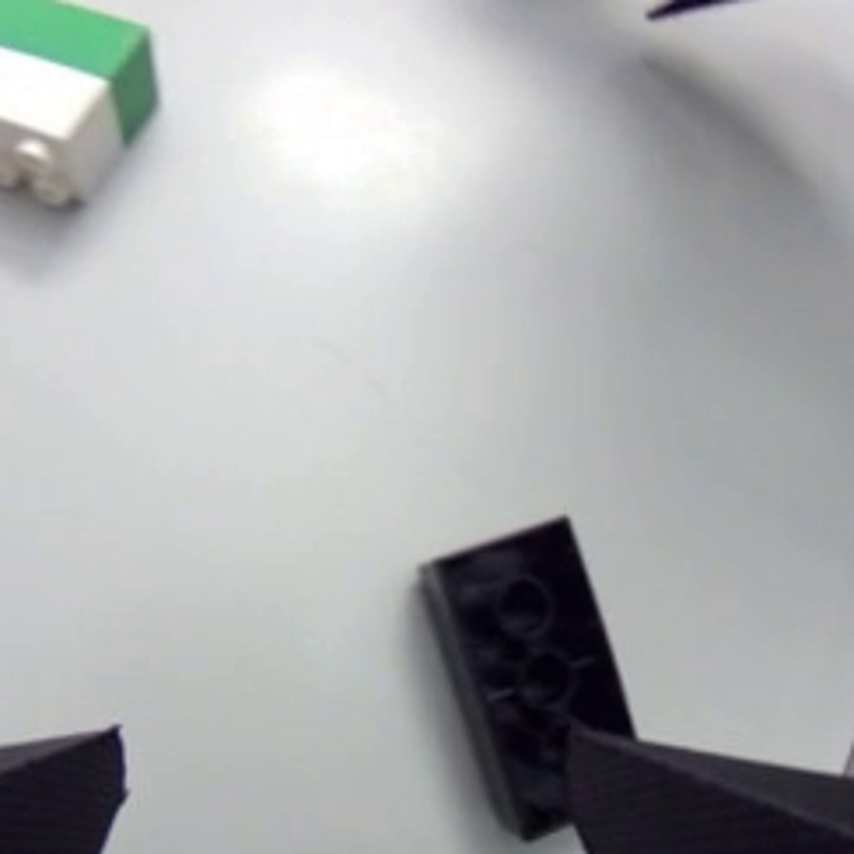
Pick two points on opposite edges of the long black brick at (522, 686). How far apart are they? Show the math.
Physical span ≈ 3.5 cm
Opposite edges: (461, 707), (613, 656)
Span in the image = sqrt((613 - 461)^2 + (707 - 656)^2) = 160 px
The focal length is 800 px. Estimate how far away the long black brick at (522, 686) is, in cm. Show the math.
Depth = focal length * physical span / span in the image = 800 * 3.5 / 160 = 17.5 cm
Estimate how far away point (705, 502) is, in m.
0.192
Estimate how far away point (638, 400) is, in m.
0.193
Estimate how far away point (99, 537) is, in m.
0.175
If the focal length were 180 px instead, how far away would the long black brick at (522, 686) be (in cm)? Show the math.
Depth = focal length * physical span / span in the image = 180 * 3.5 / 160 = 3.9 cm
